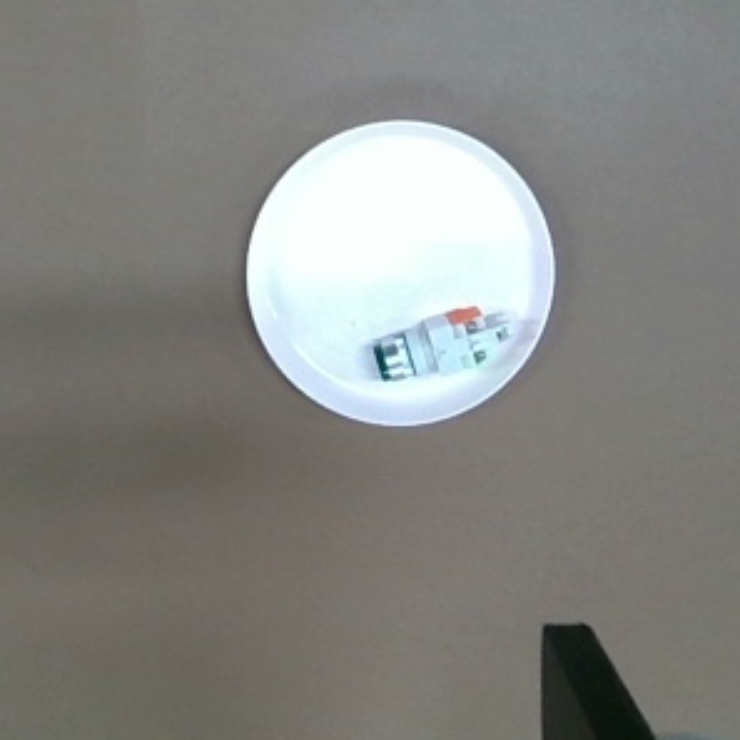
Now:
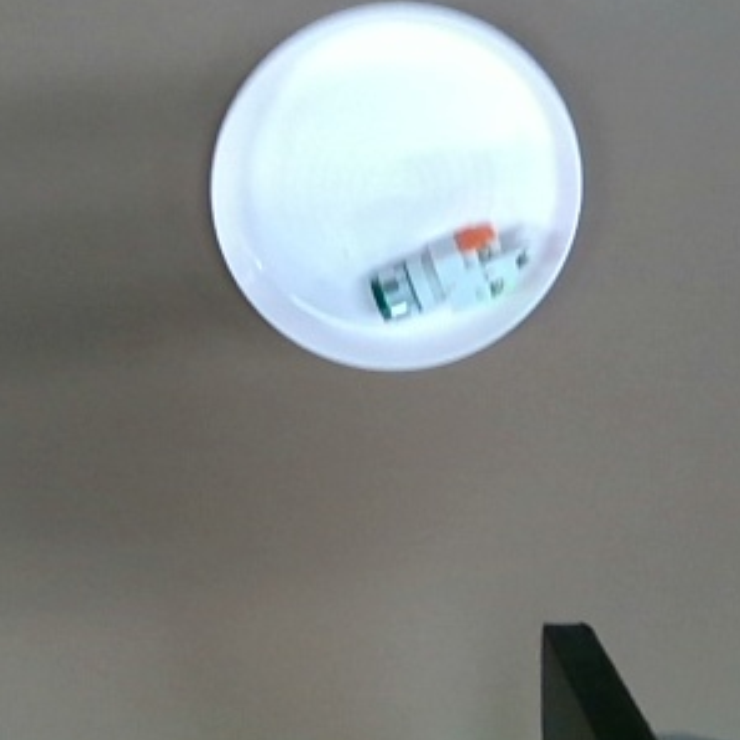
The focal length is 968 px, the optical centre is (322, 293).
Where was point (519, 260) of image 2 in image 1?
[500, 335]
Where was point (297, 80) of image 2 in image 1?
[327, 175]
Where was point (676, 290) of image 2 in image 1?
[630, 378]
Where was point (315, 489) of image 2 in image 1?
[308, 536]
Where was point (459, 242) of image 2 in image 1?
[450, 318]
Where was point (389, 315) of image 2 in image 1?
[388, 376]
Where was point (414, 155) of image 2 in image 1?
[418, 244]
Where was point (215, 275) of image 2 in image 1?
[243, 334]
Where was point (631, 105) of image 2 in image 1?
[596, 219]
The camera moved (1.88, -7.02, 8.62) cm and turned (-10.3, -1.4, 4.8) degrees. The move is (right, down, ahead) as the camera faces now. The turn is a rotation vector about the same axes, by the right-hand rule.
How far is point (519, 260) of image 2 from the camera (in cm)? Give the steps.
In image 1: (500, 335)
Lens distortion: small
Without the rotation = (500, 335) rotated by (10.3, 1.4, -4.8) degrees = (522, 144)
Shift in y = 144 − 260 = -116 px
Pixels from centre = 144 − 293 = -149 px
Depth = (focal length × move down − pixels from centre × move ahead) ÷ shift = (968 × (-7.02) − (-149) × 8.62) ÷ (-116) = (-6795.36 − (-1284.38)) ÷ (-116) = -5510.98 ÷ (-116) = 47.5 cm
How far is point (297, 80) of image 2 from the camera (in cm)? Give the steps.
In image 1: (327, 175)
Lens distortion: small
Without the rotation = (327, 175) rotated by (10.3, 1.4, -4.8) degrees = (334, -8)
Shift in y = -8 − 80 = -88 px
Pixels from centre = -8 − 293 = -301 px
Depth = (focal length × move down − pixels from centre × move ahead) ÷ shift = (968 × (-7.02) − (-301) × 8.62) ÷ (-88) = (-6795.36 − (-2594.62)) ÷ (-88) = -4200.74 ÷ (-88) = 47.7 cm
